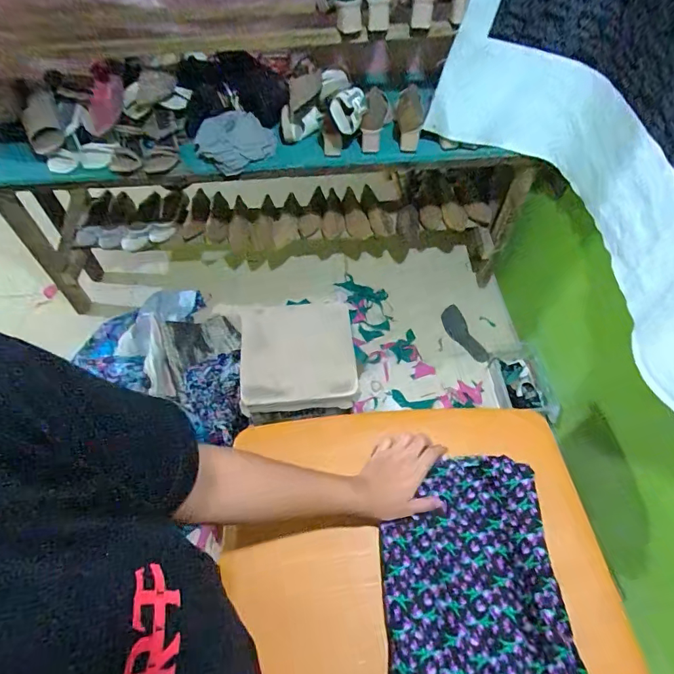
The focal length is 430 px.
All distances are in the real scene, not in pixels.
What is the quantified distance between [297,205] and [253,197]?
6.42 inches

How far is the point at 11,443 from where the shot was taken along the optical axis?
25.1cm

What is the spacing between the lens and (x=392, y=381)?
1.492 m

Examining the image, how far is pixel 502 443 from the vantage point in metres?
0.638

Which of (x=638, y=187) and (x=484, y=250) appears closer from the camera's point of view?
(x=638, y=187)

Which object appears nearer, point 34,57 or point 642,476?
point 34,57

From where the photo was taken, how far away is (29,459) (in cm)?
26.1

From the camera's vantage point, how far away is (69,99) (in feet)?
3.602

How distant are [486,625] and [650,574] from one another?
2.876 ft

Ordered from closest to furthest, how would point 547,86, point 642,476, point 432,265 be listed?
point 547,86 → point 642,476 → point 432,265

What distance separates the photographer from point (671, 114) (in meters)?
0.755

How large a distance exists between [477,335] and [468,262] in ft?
1.044

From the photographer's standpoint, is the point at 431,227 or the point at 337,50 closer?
the point at 337,50

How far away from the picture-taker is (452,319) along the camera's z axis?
5.243ft

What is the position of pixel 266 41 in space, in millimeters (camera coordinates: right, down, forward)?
(-164, -688, 1013)

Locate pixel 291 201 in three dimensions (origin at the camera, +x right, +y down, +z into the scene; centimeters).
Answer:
(-16.6, -49.4, 158.5)

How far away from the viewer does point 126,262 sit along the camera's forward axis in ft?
5.586

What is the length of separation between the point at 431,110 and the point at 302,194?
22.36 inches

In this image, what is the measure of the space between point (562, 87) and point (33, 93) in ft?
4.235

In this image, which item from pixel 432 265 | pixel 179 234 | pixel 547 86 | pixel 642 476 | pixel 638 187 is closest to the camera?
pixel 638 187

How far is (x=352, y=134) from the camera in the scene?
112.1 centimetres

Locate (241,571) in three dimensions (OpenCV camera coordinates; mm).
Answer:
(-121, 298, 552)

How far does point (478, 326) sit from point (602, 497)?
0.663 m
